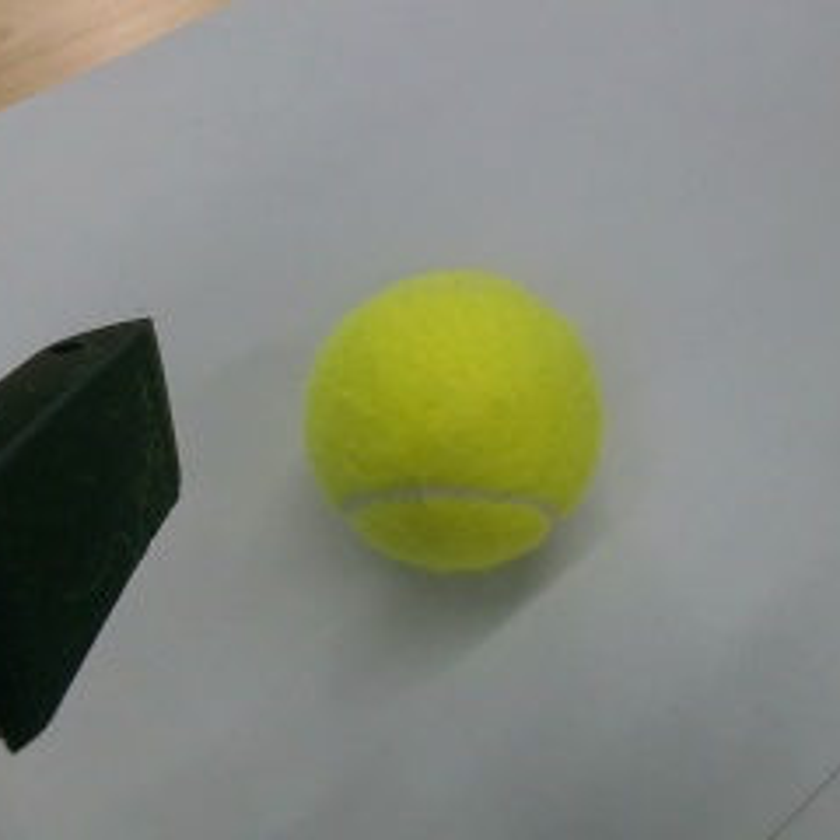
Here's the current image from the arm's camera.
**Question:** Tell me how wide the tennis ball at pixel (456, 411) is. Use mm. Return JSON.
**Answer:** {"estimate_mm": 61}

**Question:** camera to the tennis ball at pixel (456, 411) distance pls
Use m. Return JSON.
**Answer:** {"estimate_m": 0.143}

